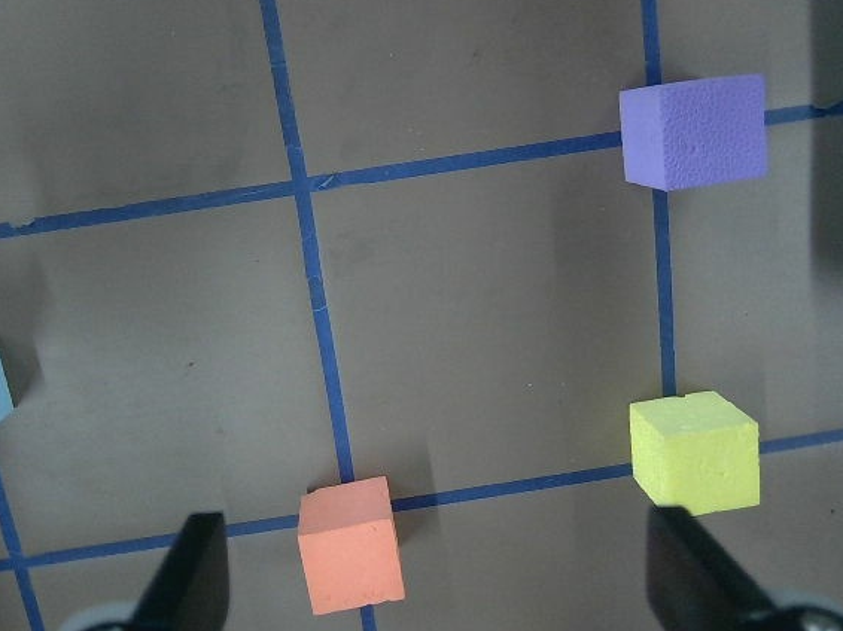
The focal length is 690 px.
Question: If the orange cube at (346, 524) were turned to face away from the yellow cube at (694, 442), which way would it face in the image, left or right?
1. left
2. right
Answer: 1

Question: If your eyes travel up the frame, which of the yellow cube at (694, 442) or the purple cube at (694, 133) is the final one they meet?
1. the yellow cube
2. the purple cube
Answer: 2

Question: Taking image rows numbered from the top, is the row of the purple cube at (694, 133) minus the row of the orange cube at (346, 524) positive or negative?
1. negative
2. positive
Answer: 1

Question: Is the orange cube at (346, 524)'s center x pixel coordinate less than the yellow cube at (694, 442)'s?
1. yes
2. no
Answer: 1

